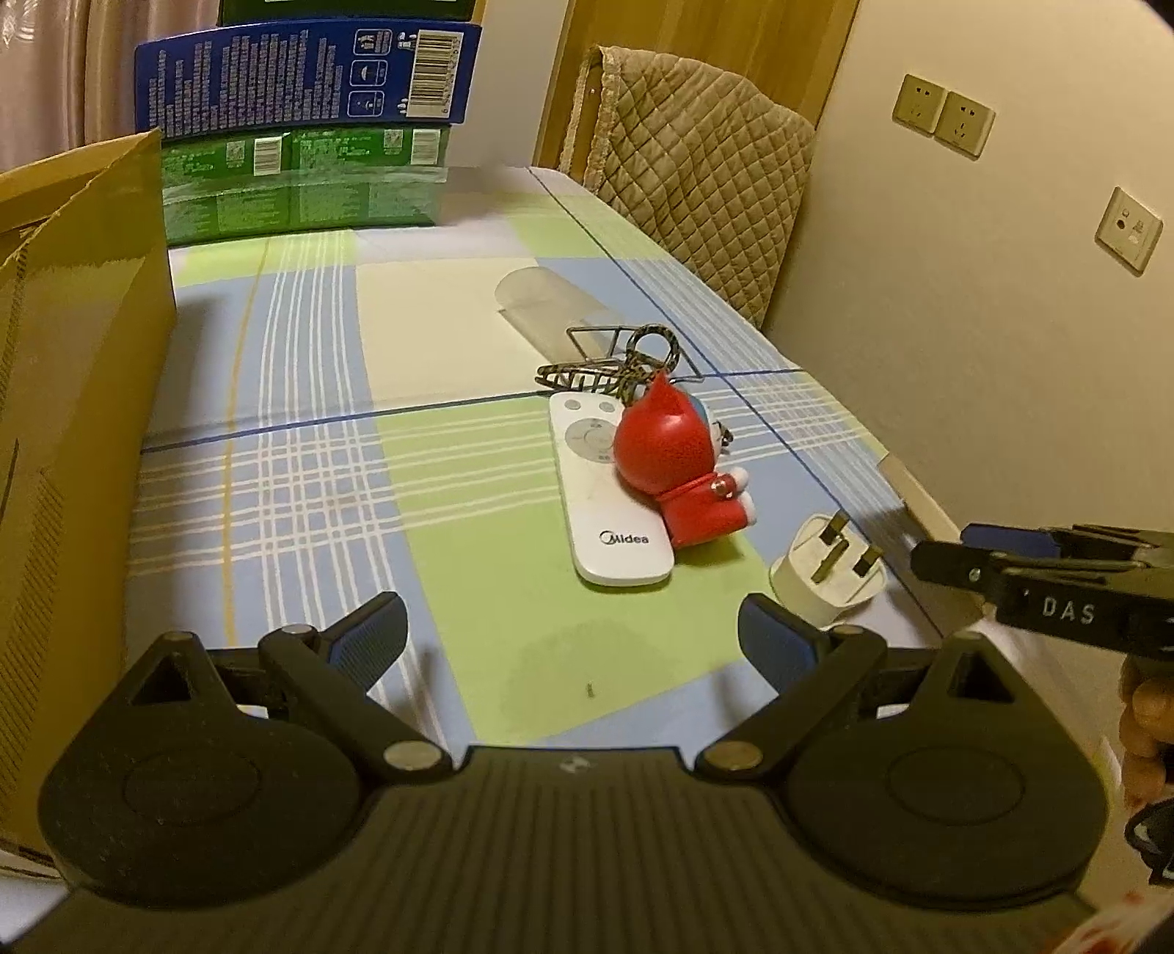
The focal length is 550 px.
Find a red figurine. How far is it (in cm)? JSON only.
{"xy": [666, 448], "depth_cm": 21.1}
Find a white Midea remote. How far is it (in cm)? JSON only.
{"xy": [621, 544], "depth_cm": 21.6}
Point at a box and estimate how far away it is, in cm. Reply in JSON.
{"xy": [352, 177], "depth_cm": 37.9}
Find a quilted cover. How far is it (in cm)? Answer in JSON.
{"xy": [695, 157], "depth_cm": 65.9}
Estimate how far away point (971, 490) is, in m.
0.678
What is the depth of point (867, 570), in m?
0.206
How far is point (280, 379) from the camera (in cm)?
26.5
